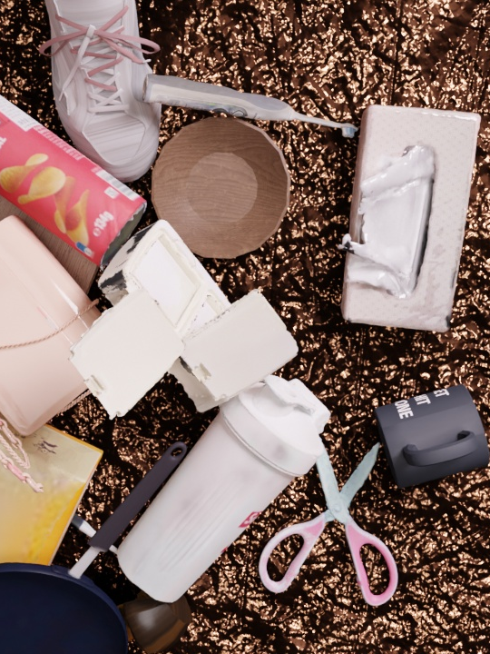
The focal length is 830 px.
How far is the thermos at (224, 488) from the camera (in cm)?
72.7
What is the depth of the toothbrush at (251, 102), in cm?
67.9
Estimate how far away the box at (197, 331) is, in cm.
62.8
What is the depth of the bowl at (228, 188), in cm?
70.8
